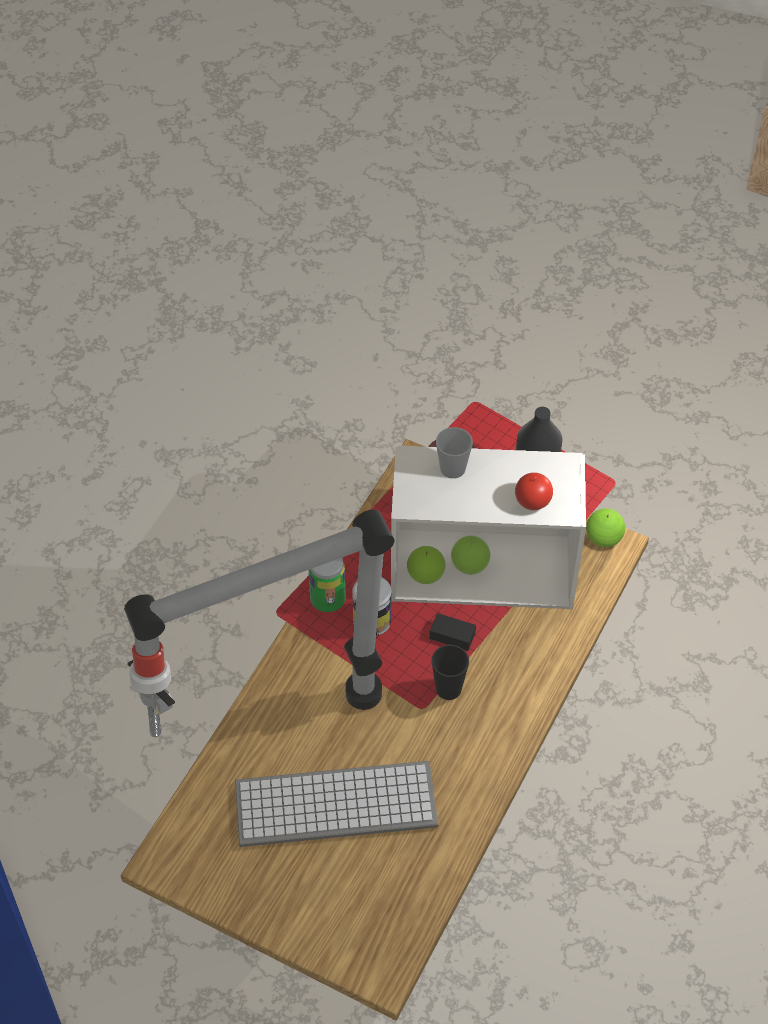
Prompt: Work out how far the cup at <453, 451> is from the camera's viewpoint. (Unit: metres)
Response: about 3.29 metres

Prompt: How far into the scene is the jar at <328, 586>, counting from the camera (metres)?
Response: about 3.35 metres

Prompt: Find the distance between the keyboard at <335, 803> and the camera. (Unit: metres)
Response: about 3.18 metres

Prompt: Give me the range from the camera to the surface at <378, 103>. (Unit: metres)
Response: about 5.44 metres

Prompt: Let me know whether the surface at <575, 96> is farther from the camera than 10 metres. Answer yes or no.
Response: no

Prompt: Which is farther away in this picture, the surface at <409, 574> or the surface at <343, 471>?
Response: the surface at <343, 471>

